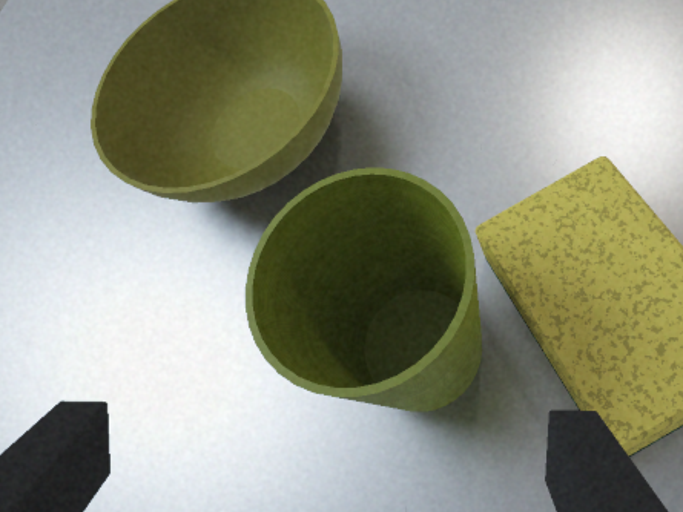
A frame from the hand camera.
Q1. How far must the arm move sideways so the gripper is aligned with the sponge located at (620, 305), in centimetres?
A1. It comes to 10.6 centimetres right.

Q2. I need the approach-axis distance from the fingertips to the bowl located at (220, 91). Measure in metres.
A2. 0.326 metres more.

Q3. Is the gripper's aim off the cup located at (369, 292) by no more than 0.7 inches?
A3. no

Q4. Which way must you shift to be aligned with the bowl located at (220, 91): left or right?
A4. It's left for the bowl located at (220, 91).

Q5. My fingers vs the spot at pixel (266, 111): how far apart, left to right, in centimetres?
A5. Best guess: 6.9 centimetres left.

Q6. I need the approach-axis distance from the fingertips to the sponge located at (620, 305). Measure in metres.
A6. The sponge located at (620, 305) is 0.146 metres ahead.

